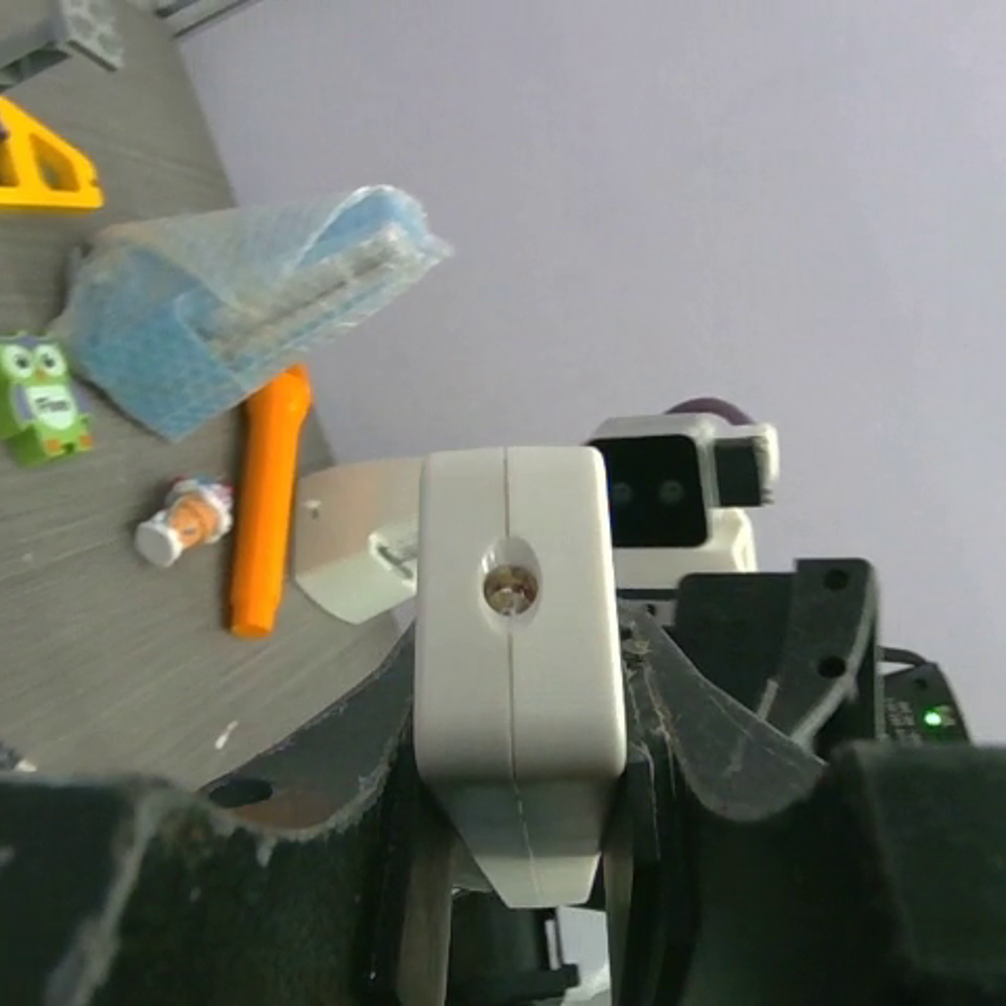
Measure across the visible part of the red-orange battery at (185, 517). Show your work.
Physical size ≈ 6.5 cm
Edge pixels: (134, 545), (230, 493)
Size in the image = sqrt((230 - 134)^2 + (545 - 493)^2) = 109 px
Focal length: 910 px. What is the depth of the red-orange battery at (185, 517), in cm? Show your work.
Distance = focal length * physical size / size in the image = 910 * 6.5 / 109 = 54.3 cm
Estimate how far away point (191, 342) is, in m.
0.537
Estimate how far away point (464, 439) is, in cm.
83.9
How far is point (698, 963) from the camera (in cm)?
6.3
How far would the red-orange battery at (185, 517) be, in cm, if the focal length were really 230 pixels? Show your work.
Distance = focal length * physical size / size in the image = 230 * 6.5 / 109 = 13.7 cm
